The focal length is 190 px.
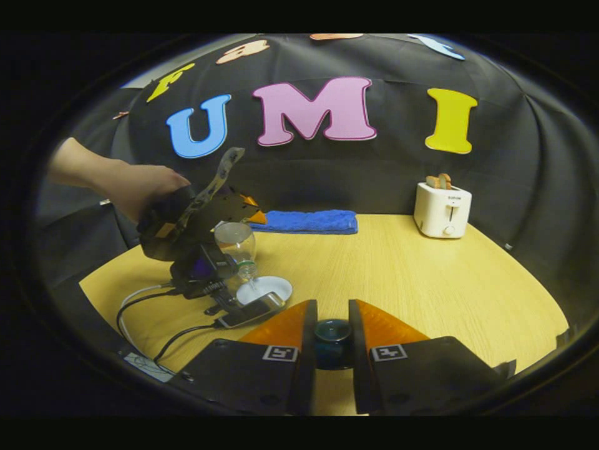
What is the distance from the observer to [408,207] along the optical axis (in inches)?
22.51

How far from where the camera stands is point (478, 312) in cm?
15.2

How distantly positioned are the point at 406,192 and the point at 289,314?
0.590 metres

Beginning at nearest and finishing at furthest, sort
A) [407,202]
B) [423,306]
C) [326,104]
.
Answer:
[423,306] < [326,104] < [407,202]

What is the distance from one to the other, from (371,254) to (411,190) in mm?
320

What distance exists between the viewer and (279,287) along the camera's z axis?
11.08 inches

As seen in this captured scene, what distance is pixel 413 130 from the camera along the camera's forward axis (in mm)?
405

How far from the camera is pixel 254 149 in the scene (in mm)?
592

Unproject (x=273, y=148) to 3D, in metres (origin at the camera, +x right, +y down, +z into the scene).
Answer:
(-0.096, -0.289, 0.575)

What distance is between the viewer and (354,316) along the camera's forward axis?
105mm

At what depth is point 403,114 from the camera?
382 millimetres

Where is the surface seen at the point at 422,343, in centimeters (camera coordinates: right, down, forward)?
(5.4, 6.1, 5.4)

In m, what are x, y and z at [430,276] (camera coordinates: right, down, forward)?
(0.242, 0.107, 0.279)

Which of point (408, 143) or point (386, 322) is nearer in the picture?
point (386, 322)

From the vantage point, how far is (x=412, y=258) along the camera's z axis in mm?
350

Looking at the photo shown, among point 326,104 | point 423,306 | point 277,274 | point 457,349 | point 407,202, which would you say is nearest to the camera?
point 457,349

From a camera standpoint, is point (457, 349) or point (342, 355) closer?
point (457, 349)

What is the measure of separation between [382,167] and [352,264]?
363mm

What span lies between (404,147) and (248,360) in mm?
612

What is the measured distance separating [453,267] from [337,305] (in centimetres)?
26.4

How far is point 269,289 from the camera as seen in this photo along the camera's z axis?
28.5cm

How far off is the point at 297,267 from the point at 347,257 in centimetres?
11.1

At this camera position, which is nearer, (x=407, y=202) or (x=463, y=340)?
(x=463, y=340)
